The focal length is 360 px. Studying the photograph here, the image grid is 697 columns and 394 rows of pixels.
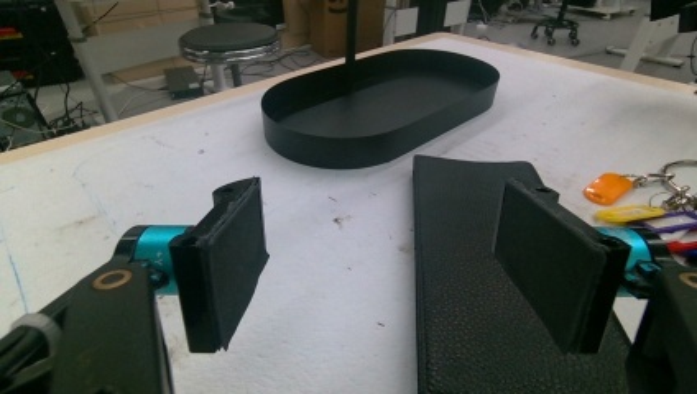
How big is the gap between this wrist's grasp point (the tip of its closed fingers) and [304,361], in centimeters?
9.7

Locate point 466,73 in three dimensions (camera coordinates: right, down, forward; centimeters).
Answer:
(15.1, -15.9, 45.8)

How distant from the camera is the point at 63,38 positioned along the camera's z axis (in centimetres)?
196.3

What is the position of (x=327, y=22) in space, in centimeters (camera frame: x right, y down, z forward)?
(-14.0, -118.5, 241.0)

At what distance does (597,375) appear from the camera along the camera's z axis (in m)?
0.15

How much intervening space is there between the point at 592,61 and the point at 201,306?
3177mm

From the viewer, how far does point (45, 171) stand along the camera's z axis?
0.30 metres

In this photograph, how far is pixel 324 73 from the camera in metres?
0.41

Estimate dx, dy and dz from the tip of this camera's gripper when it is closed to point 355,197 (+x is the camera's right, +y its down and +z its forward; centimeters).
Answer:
(-0.4, -0.7, 15.8)

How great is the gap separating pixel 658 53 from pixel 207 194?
10.787ft

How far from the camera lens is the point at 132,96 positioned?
2032mm

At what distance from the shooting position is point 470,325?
17.0 cm

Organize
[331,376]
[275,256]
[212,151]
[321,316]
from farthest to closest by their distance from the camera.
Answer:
1. [212,151]
2. [275,256]
3. [321,316]
4. [331,376]

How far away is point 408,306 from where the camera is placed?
0.642 feet

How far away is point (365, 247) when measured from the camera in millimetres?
231

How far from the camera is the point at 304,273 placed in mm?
213

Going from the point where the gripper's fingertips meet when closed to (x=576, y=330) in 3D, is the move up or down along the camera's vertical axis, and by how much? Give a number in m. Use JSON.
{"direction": "down", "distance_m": 0.021}

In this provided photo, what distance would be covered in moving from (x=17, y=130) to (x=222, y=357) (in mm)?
1581

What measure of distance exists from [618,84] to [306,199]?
0.46 metres

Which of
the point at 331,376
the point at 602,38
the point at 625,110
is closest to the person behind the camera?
the point at 331,376

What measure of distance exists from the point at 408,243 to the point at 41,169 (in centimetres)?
31.2

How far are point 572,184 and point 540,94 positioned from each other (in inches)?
7.94

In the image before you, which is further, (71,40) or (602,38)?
(602,38)

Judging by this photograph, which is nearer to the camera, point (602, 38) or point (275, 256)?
point (275, 256)

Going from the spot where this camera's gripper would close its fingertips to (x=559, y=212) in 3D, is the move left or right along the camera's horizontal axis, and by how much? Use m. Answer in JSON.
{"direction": "right", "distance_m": 0.040}

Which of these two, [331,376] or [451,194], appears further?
[451,194]

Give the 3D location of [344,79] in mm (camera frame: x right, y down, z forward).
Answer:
(-5, -140, 426)
